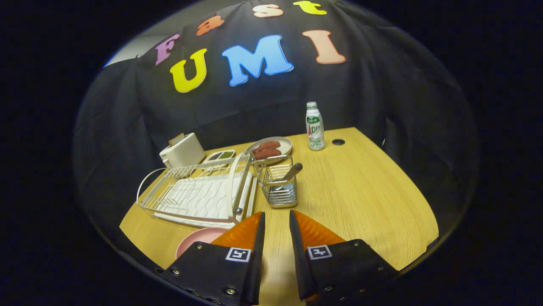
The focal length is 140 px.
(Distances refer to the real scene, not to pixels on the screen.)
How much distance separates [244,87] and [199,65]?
35.3cm

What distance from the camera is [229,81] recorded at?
0.574m

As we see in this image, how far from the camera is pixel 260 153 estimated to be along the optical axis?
535mm

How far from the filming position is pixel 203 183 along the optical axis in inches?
17.18

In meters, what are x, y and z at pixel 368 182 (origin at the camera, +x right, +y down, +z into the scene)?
(0.225, 0.068, 0.279)

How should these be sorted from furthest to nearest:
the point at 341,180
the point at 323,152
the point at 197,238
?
1. the point at 323,152
2. the point at 341,180
3. the point at 197,238

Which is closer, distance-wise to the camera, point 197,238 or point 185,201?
point 197,238

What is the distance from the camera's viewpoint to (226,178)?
43.5cm

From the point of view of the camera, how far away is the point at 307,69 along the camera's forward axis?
51.0 cm

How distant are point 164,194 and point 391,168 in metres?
0.814

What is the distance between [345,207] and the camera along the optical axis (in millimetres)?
239

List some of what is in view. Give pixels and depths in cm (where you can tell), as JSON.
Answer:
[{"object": "small wire basket", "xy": [278, 187]}, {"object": "spoon", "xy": [292, 172], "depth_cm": 22.2}, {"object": "pink plate", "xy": [194, 235], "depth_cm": 21.8}, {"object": "white toaster", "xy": [182, 151], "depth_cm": 52.2}, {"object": "small divided tray", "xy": [220, 156], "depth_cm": 62.9}, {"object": "wooden bench", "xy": [360, 191], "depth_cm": 26.5}]

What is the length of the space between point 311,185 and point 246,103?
21.37 inches

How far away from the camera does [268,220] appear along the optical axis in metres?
0.263

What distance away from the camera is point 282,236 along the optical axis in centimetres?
21.9

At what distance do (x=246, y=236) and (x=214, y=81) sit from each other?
78.0 cm

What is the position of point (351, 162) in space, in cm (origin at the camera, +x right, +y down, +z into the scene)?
(22.5, 1.4, 37.2)

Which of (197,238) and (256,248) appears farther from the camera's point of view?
(197,238)
